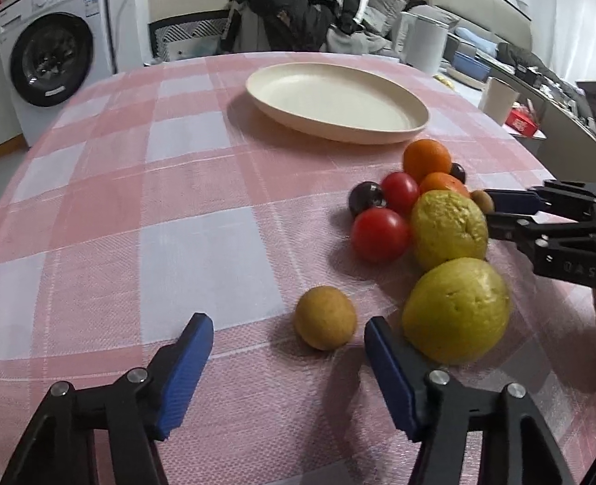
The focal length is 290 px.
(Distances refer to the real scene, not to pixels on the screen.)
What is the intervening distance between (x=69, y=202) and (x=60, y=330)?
0.110m

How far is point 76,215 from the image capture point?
16.1 centimetres

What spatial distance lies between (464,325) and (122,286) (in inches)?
6.57

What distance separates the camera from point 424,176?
19.7cm

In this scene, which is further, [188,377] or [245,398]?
[245,398]

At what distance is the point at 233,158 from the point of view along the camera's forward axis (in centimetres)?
21.3

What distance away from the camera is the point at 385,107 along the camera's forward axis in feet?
1.006

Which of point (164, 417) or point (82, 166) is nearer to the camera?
point (164, 417)

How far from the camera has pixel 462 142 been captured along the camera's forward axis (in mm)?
288

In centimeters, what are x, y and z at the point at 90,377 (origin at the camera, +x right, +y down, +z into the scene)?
(-10.0, 6.5, 9.9)

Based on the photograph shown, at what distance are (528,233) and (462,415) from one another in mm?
132

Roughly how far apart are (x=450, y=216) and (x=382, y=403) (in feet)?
0.317

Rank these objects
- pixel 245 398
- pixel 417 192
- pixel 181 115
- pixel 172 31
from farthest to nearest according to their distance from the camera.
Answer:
pixel 172 31, pixel 181 115, pixel 417 192, pixel 245 398

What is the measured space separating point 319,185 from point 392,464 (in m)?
0.177

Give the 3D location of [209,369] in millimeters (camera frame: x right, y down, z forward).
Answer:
(-39, 56, 114)

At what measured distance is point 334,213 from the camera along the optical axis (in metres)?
0.184

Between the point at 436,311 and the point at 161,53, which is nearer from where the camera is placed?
the point at 436,311

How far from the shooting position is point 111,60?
35.99 inches

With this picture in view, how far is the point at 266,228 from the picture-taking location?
0.557ft

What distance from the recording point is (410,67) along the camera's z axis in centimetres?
51.1

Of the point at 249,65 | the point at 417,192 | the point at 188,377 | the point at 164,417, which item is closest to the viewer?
the point at 164,417

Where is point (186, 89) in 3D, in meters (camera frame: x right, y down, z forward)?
(-0.140, -0.196, 0.308)

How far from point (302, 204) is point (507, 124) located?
2.878ft
